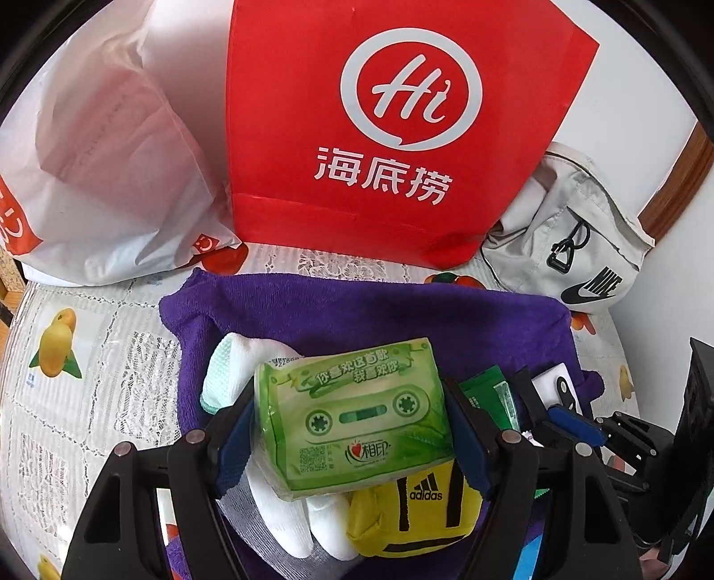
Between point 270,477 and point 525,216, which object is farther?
point 525,216

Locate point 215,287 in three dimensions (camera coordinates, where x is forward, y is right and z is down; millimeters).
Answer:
(155, -85, -14)

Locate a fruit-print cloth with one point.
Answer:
(89, 379)

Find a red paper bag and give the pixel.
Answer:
[393,134]

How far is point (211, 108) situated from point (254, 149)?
0.192 feet

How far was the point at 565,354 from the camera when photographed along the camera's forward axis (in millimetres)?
216

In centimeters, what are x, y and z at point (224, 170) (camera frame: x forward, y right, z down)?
(18.5, -10.4, -11.3)

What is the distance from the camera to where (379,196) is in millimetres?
187

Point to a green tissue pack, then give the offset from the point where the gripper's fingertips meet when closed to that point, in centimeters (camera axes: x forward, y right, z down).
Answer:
(353, 411), offset (-3.8, 0.0, 0.1)

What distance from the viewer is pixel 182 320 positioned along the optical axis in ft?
0.469

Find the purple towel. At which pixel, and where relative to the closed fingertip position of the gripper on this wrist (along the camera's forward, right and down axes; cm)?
(379, 312), offset (6.5, 2.0, -3.3)

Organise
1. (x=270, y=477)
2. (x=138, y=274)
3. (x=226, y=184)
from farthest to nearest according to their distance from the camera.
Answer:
(x=226, y=184), (x=138, y=274), (x=270, y=477)

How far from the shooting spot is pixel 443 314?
0.212m

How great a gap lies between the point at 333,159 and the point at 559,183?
207 millimetres

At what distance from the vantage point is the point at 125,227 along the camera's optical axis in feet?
0.423

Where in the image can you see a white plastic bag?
[103,170]

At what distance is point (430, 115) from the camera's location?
13.1cm

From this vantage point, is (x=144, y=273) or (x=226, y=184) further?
(x=226, y=184)

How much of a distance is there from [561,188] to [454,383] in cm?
22.8

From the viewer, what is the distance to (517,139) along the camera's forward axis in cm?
13.7

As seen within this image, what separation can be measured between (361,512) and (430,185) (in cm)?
20.3

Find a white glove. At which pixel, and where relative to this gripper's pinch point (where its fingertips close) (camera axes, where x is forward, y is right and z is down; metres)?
[304,518], offset (-0.032, -0.022, 0.061)

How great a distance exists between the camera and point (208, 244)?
0.675ft
